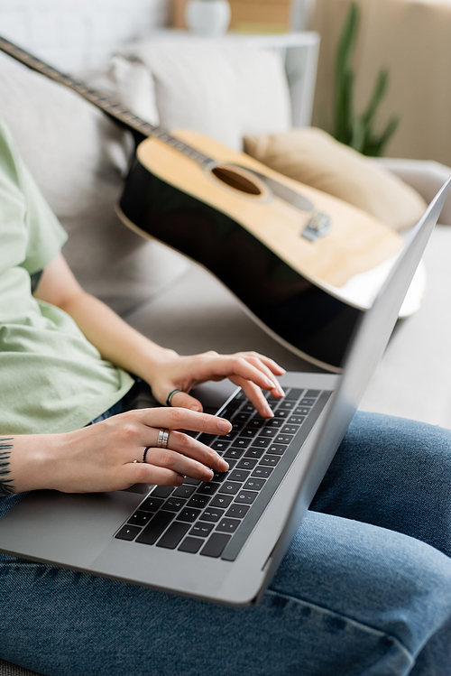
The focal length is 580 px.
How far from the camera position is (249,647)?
19.6 inches

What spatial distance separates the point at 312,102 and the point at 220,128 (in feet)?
6.27

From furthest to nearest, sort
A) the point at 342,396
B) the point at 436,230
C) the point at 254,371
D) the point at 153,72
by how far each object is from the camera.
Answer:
the point at 436,230 → the point at 153,72 → the point at 254,371 → the point at 342,396

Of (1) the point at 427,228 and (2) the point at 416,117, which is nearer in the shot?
(1) the point at 427,228

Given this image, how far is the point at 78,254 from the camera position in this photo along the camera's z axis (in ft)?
3.59

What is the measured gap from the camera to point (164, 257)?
52.1 inches

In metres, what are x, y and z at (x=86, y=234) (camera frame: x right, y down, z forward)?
(-0.27, -0.20, 1.12)

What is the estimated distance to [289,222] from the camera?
120 cm

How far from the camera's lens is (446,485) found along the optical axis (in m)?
0.68

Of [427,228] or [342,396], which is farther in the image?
[427,228]

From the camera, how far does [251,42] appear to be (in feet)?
7.75

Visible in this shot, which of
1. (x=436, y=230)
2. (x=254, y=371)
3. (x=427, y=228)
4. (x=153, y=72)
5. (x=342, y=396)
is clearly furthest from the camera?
(x=436, y=230)

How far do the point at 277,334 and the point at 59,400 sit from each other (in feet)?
1.55

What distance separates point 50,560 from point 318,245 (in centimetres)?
83

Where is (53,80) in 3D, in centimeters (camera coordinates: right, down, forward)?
(-36, -53, 120)

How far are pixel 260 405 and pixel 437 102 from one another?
9.70 feet

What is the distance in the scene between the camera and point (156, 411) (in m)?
0.60

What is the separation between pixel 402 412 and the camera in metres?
1.00

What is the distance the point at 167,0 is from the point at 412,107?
1.41 meters

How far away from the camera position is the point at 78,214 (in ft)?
3.60

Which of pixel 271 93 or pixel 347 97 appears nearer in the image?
pixel 271 93

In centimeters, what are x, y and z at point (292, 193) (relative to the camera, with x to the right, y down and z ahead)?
(16, -34, 137)

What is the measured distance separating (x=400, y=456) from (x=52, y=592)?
16.7 inches
